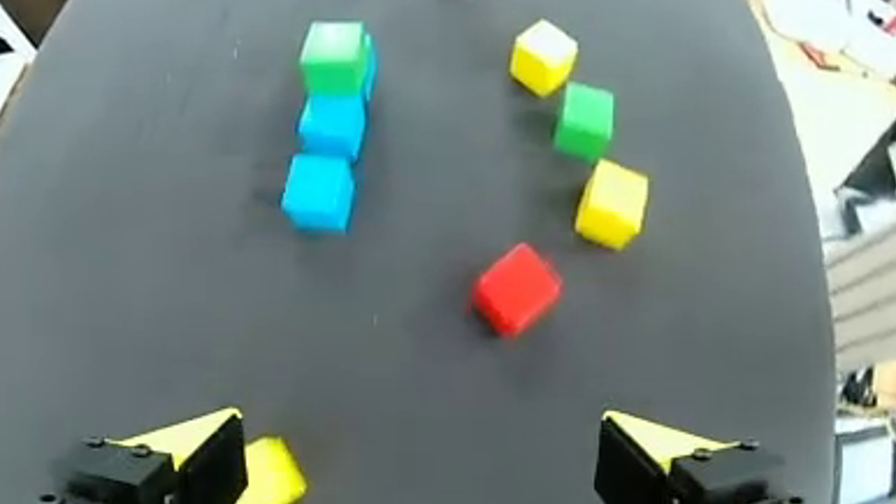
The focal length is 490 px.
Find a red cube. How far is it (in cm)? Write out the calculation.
Pixel: (518, 289)
Endpoints: (492, 267), (539, 314)
Size in pixels = √((539 - 492)² + (314 - 267)²) = 66 px
True size ≈ 3.3 cm
Distance from the camera = focal length · true size / size in pixels = 490 · 3.3 / 66 = 24.5 cm
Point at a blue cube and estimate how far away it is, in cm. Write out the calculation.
Pixel: (321, 184)
Endpoints: (287, 187), (351, 200)
Size in pixels = √((351 - 287)² + (200 - 187)²) = 65 px
True size ≈ 3.5 cm
Distance from the camera = focal length · true size / size in pixels = 490 · 3.5 / 65 = 26.4 cm
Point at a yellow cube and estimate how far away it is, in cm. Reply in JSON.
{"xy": [611, 212], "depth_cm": 24.4}
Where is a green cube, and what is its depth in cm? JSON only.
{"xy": [586, 124], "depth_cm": 26.4}
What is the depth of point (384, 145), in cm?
29.4
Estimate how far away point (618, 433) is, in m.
0.095
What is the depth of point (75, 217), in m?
0.280
